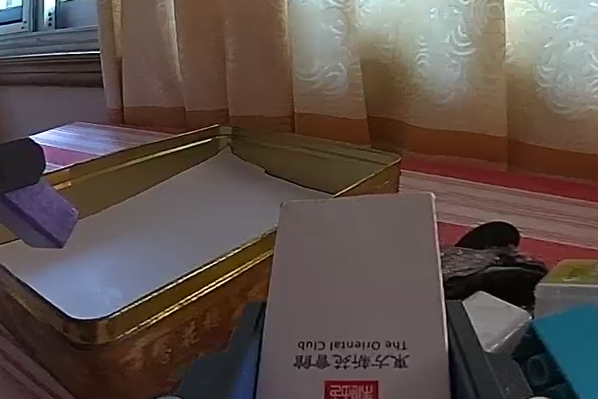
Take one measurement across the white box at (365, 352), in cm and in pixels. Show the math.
Actual size ≈ 3.9 cm
Opposite edges: (261, 355), (447, 351)
Size in the image = √((447 - 261)² + (355 - 351)²) = 186 px
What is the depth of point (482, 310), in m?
0.24
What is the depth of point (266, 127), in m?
0.62
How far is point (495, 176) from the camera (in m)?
0.52
